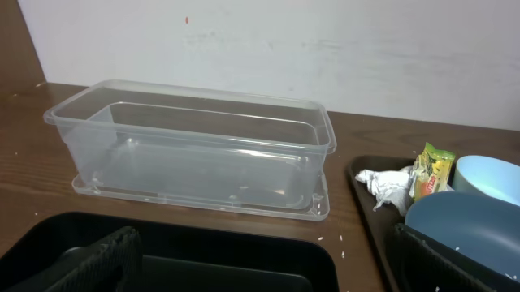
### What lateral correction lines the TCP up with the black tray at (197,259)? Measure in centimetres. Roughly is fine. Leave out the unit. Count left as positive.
6

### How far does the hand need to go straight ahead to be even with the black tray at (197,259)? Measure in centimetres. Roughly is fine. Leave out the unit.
11

